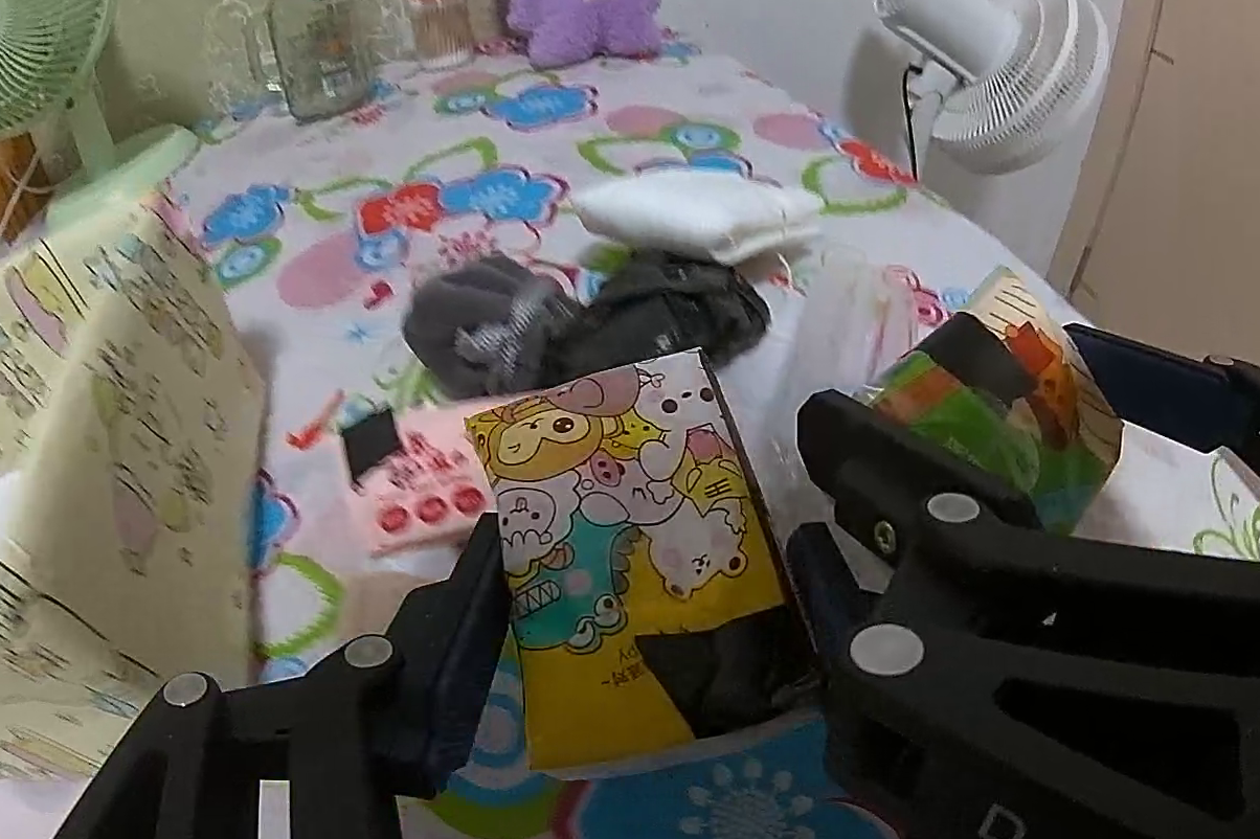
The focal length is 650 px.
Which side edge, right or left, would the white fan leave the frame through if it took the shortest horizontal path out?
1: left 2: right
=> 2
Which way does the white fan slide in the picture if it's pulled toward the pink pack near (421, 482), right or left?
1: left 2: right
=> 1
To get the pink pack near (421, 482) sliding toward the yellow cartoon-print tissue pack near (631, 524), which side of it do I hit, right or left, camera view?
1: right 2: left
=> 2
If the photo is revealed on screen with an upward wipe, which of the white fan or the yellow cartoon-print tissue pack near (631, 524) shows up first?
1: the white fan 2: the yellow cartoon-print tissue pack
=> 2
